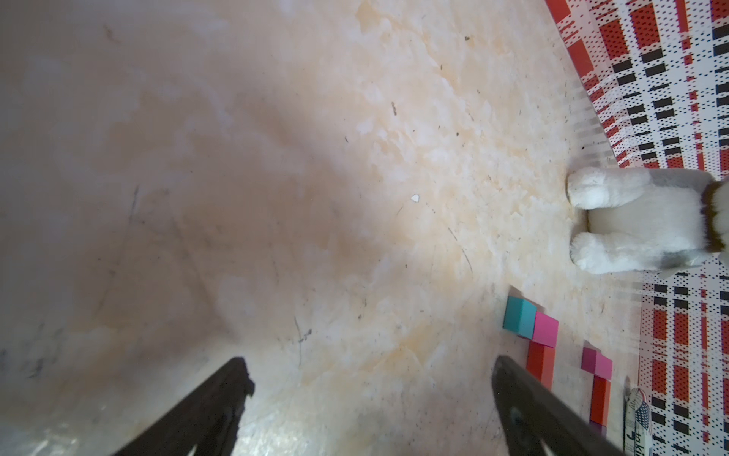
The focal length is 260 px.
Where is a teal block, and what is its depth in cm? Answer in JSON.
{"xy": [520, 315], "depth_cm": 23.6}
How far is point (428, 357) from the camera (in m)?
0.184
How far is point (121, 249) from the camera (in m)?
0.092
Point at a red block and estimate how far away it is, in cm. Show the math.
Pixel: (540, 358)
Edges: (526, 363), (554, 367)
Size in pixels = sqrt((554 - 526)^2 + (367 - 363)^2) = 28 px
True size ≈ 2.9 cm
Depth = focal length * true size / size in pixels = 260 * 2.9 / 28 = 26.9 cm
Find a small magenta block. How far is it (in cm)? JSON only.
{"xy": [545, 323], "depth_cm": 26.3}
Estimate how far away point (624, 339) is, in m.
0.514
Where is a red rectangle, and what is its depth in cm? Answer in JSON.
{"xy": [651, 37], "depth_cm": 37.4}
